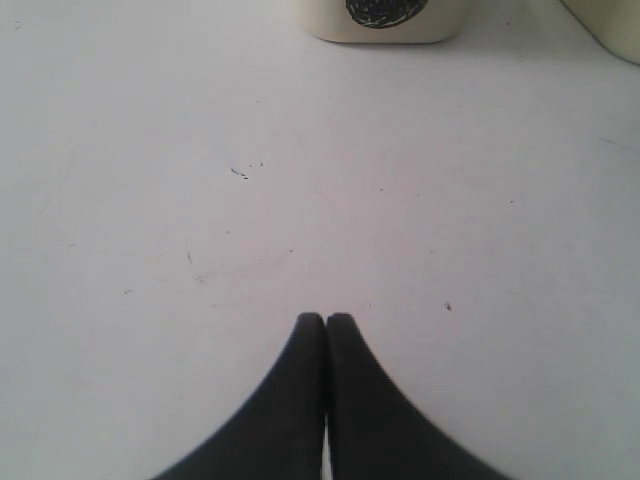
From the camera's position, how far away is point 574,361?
23.6cm

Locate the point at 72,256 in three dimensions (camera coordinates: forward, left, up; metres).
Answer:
(0.257, 0.127, -0.020)

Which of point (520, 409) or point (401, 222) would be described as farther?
point (401, 222)

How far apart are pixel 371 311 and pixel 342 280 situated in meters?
0.023

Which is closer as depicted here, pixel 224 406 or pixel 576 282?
pixel 224 406

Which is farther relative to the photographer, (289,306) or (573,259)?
(573,259)

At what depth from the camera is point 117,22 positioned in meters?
0.428

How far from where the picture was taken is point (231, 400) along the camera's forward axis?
21.1cm

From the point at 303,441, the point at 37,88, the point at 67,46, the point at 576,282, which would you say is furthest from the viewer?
the point at 67,46

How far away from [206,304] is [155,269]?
3.5cm

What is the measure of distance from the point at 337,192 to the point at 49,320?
16.8 cm

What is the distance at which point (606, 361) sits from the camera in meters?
0.238

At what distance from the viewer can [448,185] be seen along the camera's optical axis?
31.6cm

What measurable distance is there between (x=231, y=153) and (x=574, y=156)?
237 millimetres

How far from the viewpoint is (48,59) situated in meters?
0.382

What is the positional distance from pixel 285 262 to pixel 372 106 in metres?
0.162

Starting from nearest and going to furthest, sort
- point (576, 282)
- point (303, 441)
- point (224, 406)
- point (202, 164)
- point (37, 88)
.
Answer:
1. point (303, 441)
2. point (224, 406)
3. point (576, 282)
4. point (202, 164)
5. point (37, 88)

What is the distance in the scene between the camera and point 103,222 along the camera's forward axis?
0.274 metres

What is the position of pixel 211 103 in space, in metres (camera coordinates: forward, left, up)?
(0.358, 0.077, 0.083)

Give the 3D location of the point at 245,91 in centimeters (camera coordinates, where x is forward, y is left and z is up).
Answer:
(37.2, 5.5, 9.5)

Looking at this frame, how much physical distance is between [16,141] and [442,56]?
33.1cm

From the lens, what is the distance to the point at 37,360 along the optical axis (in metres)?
0.217

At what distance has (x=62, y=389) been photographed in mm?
210
